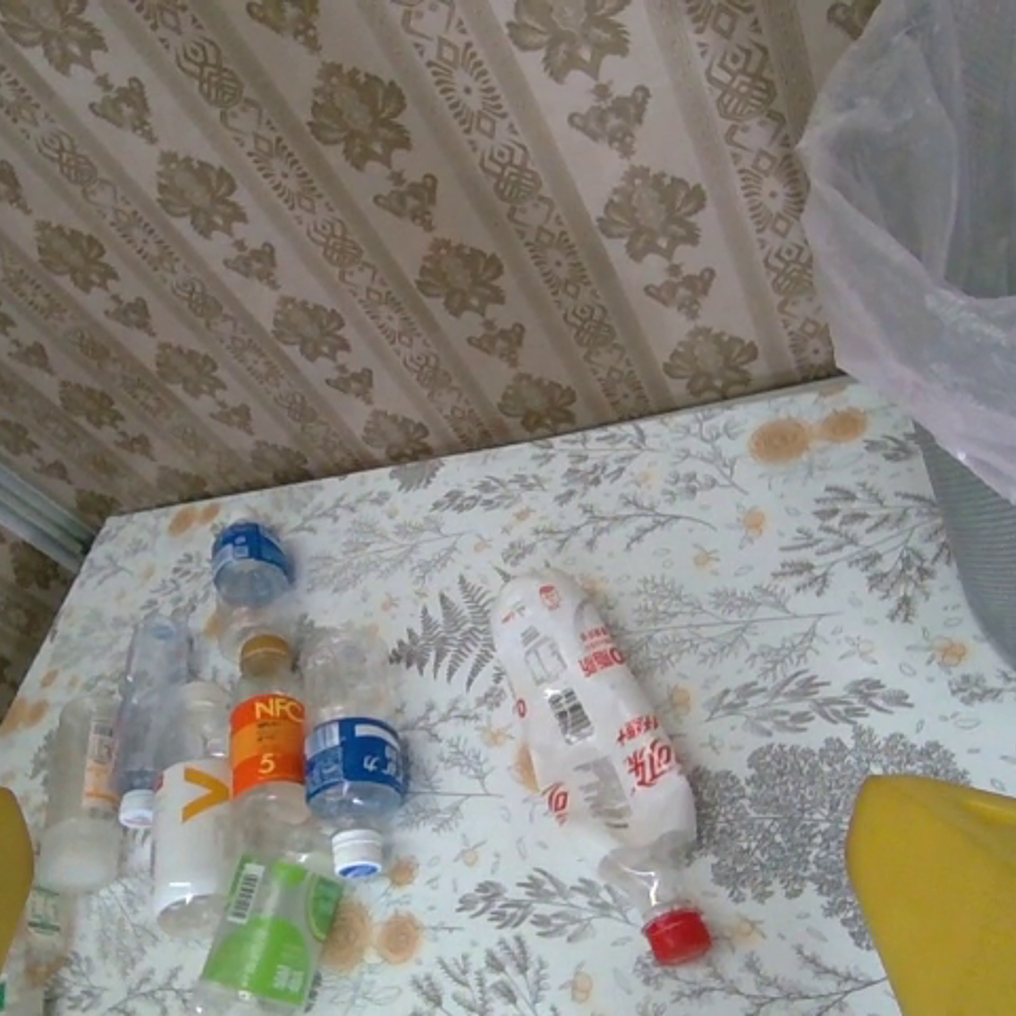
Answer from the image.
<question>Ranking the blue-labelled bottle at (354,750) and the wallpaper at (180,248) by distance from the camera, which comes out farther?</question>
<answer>The wallpaper.</answer>
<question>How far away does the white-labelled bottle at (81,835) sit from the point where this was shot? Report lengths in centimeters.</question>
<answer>63.1 centimeters.</answer>
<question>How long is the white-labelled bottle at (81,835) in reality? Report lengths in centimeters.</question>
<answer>16.2 centimeters.</answer>
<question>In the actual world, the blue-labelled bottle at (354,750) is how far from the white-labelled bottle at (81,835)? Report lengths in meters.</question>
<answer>0.260 meters.</answer>
